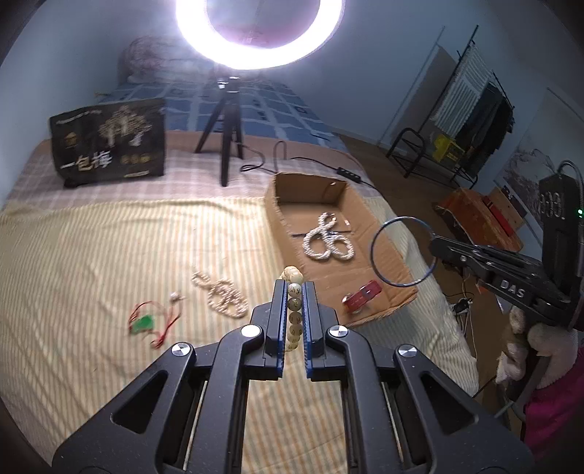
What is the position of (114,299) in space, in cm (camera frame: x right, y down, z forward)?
(-21.8, 8.4, 20.1)

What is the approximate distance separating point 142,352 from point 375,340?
1.005 feet

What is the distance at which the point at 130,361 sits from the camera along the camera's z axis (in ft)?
0.545

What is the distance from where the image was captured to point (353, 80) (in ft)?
4.952

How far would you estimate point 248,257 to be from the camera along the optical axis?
0.314 metres

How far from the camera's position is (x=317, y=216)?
1.364 feet

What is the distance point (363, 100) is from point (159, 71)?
161.6 centimetres

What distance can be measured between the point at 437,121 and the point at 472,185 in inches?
56.50

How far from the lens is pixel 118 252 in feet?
0.788

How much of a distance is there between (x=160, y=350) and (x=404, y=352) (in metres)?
0.240

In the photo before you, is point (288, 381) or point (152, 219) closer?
point (288, 381)

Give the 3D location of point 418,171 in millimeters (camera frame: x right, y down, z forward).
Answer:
(1263, -599, 1958)

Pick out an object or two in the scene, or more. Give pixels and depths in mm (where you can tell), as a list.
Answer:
- open cardboard box (391, 255): 346 mm
- small beige bead strand (221, 293)
- red strap (362, 293): 263 mm

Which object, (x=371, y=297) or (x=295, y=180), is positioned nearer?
(x=371, y=297)

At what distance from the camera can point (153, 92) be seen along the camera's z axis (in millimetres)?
669

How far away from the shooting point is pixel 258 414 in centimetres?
18.1

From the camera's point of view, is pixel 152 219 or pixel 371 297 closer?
pixel 371 297

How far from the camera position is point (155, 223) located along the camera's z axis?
0.292 meters
